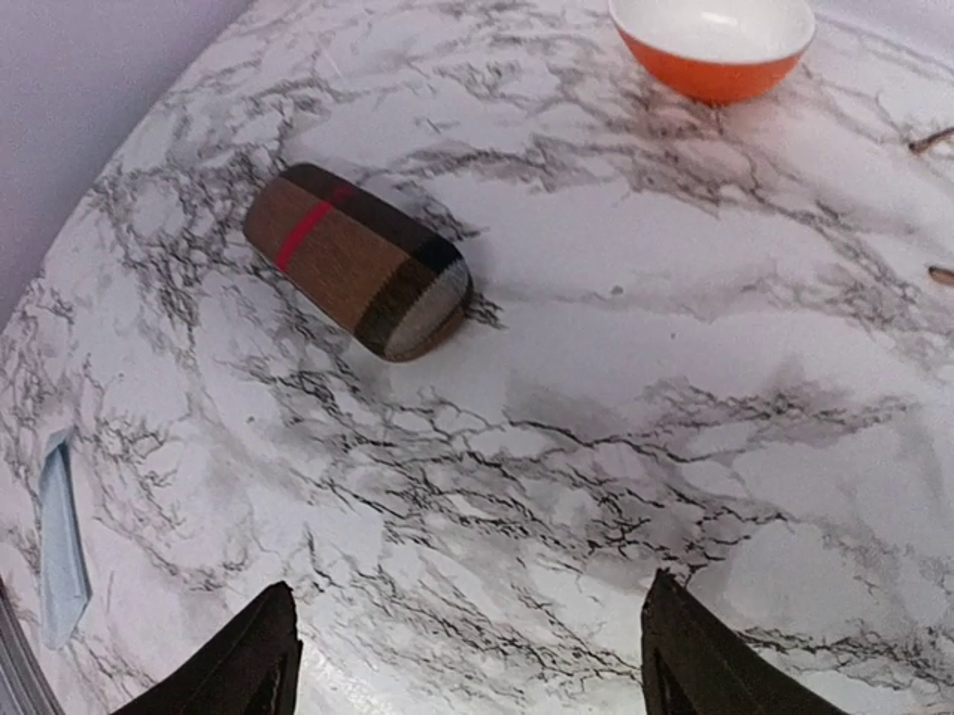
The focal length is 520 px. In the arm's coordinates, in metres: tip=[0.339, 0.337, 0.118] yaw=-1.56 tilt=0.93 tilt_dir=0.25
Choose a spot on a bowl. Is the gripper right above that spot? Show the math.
Bowl: pixel (690, 43)
Spot straight below the gripper: (549, 594)
Gap right in the image ≈ 0.119 m
Gap up in the image ≈ 0.286 m
Image right, in the arm's axes = (cos(yaw), sin(yaw)) = (cos(-1.56), sin(-1.56)) = (0.011, -1.000)
Image up, in the arm's axes = (-sin(yaw), cos(yaw)) = (1.000, 0.011)
Move = gap right × image right + gap up × image up = 0.119 × (0.011, -1.000) + 0.286 × (1.000, 0.011) = (0.287, -0.116) m
New position = tip + move = (0.339, 0.337) + (0.287, -0.116) = (0.626, 0.221) m
Length of the move = √(0.287² + (-0.116)²) = 0.310 m
Lined up (within 0.02 m)? 0.310 ≥ 0.02, so no
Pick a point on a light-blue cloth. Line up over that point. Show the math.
Light-blue cloth: pixel (64, 581)
Spot straight below the gripper: (549, 594)
Gap right in the image ≈ -0.328 m
Gap up in the image ≈ -0.025 m (measured in the arm's xy plane; from this camera angle, the point appears above the landing spot)
Image right, in the arm's axes = (cos(yaw), sin(yaw)) = (cos(-1.56), sin(-1.56)) = (0.011, -1.000)
Image up, in the arm's axes = (-sin(yaw), cos(yaw)) = (1.000, 0.011)
Move = gap right × image right + gap up × image up = -0.328 × (0.011, -1.000) + (-0.025) × (1.000, 0.011) = (-0.029, 0.328) m
New position = tip + move = (0.339, 0.337) + (-0.029, 0.328) = (0.310, 0.665) m
Length of the move = √((-0.029)² + 0.328²) = 0.329 m
Lined up already (within 0.02 m)? 0.329 ≥ 0.02, so no
